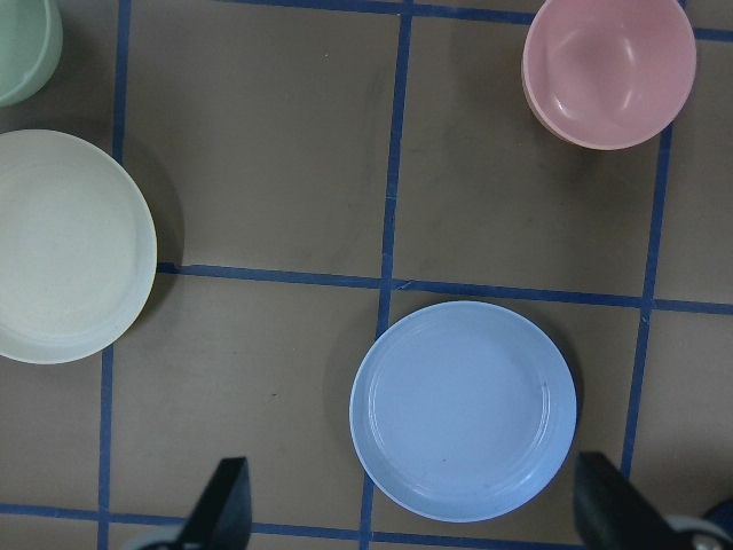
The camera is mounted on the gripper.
the blue plate at (462,410) est. width	20.4 cm
the blue plate at (462,410) camera depth	49.4 cm
